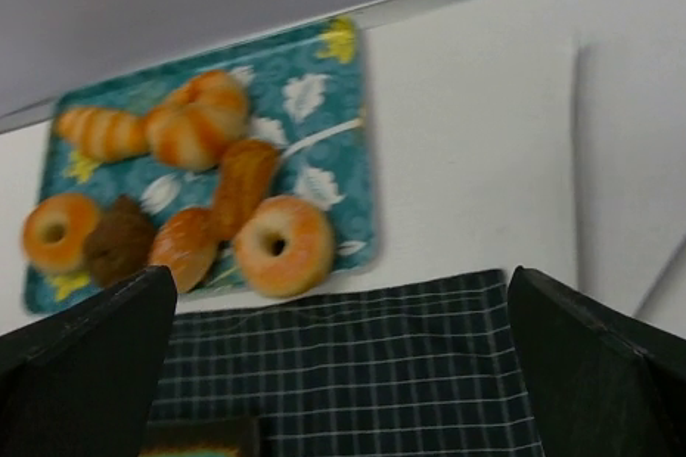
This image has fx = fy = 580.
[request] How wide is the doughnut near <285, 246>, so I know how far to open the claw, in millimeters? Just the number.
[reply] 82
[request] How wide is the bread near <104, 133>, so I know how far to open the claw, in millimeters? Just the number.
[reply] 56
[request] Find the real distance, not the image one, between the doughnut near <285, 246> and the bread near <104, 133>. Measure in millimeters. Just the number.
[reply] 246
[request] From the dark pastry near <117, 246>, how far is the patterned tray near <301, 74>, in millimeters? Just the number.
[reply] 242
